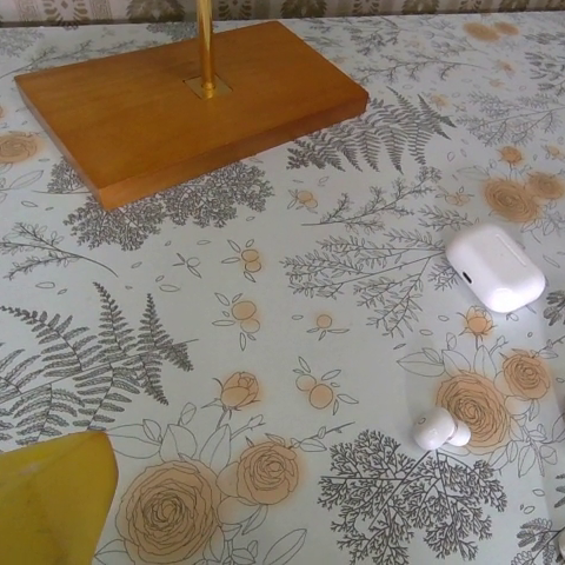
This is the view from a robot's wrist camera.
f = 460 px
Splitting the image down the middle and listing items per half, on which half's list, right or left, does the tiny glossy white plastic earbud located at <434, 430> appear?
Right.
If a camera's view just spans the tiny glossy white plastic earbud located at <434, 430>, would the white pebble-shaped charging case located at <503, 277> at that same distance fit inside it too?
No.
